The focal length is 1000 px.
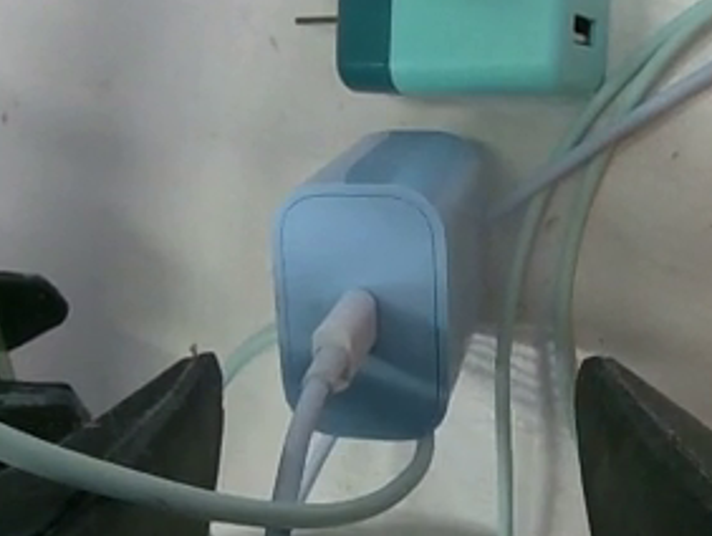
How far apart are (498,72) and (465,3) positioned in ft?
0.043

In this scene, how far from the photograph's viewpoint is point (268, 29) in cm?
22.5

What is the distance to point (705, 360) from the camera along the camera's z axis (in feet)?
0.590

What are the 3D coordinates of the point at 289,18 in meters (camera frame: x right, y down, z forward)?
(-0.015, -0.055, 0.222)

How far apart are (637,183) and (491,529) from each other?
79mm

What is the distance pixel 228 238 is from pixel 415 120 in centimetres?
5.8

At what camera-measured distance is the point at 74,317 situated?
0.271 metres

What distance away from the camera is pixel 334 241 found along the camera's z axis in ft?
0.497

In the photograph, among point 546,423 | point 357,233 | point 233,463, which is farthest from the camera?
point 233,463

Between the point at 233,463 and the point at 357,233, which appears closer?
the point at 357,233

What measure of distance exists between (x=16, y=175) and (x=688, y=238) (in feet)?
0.603

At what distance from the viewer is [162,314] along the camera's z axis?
253 mm

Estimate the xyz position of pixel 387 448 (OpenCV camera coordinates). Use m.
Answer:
(0.007, 0.040, 0.221)

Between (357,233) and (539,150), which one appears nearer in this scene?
(357,233)

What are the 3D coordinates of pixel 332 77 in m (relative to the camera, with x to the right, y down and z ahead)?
(-0.005, -0.041, 0.217)

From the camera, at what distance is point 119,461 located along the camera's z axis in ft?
0.342

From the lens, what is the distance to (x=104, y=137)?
0.257 m

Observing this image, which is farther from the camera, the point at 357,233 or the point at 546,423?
the point at 546,423

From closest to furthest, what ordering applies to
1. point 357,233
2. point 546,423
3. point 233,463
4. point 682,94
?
point 357,233, point 682,94, point 546,423, point 233,463

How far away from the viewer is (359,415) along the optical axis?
158 mm

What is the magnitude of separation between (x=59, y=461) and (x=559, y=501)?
12.5 cm

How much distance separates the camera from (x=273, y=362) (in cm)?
23.6

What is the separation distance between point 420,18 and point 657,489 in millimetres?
103
